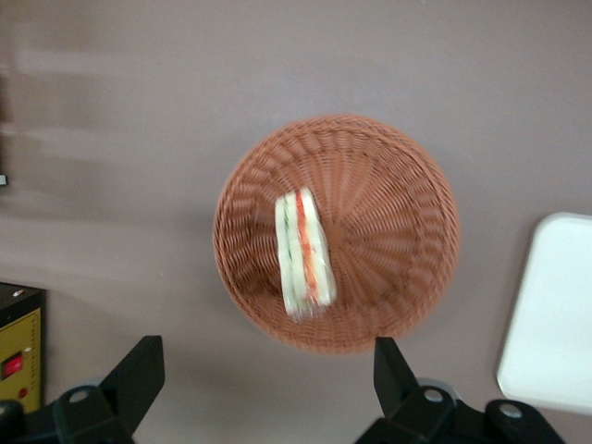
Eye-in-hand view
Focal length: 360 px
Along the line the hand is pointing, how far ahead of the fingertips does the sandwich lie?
9.1 inches
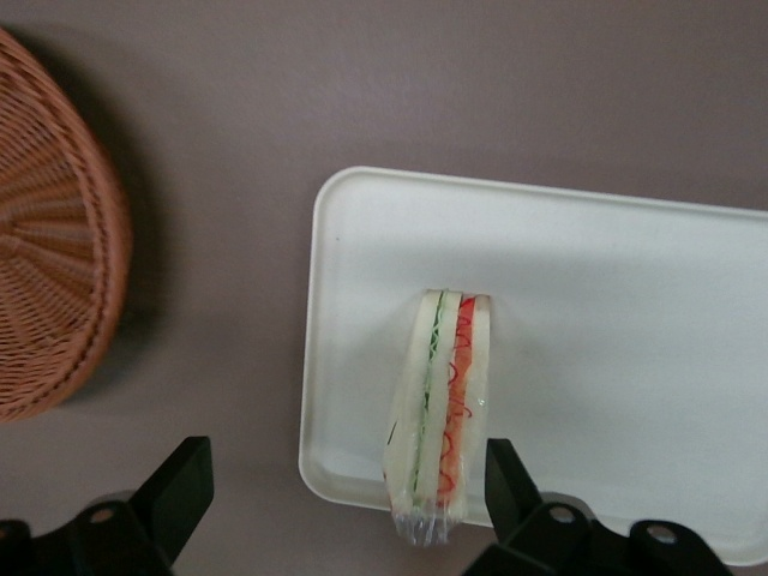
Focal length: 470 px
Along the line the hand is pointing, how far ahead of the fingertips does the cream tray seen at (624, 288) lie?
6.5 inches
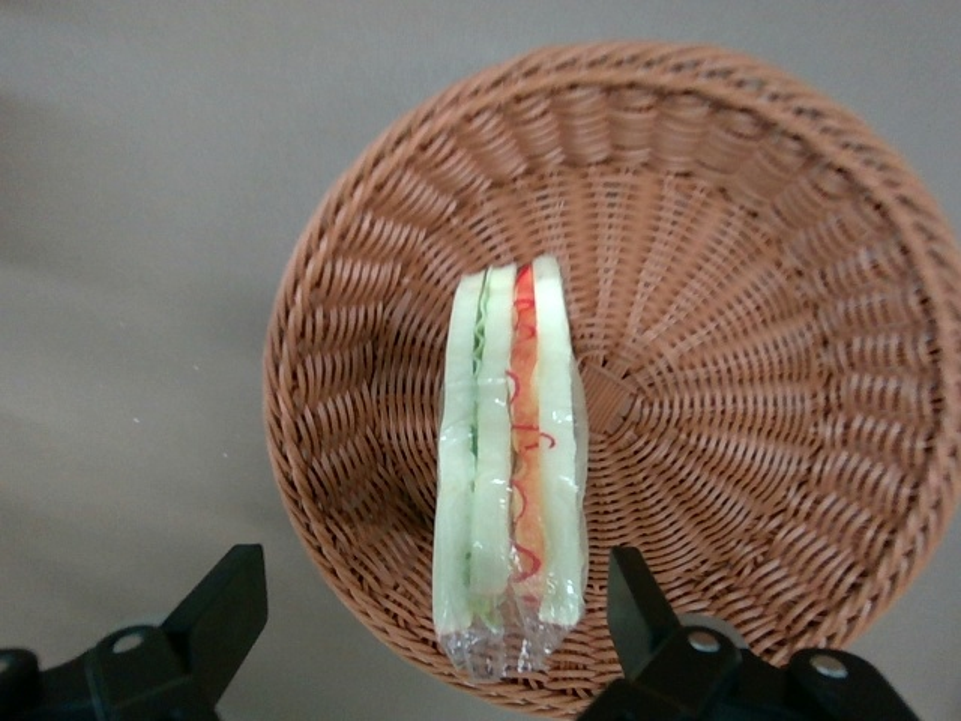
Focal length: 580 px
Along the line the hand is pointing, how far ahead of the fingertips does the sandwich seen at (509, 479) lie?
1.5 inches
